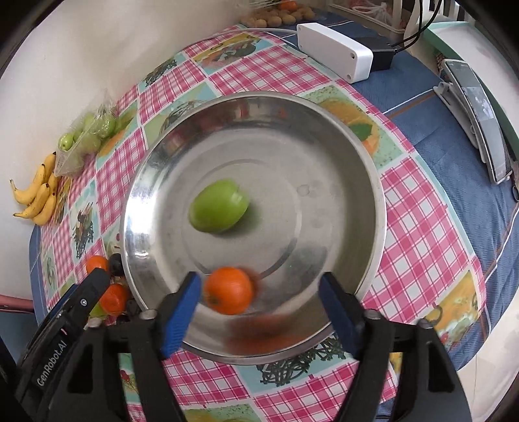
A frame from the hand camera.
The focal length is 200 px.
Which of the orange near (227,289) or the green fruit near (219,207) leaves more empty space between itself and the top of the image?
the orange
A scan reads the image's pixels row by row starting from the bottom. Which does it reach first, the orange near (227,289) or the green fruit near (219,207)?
the orange
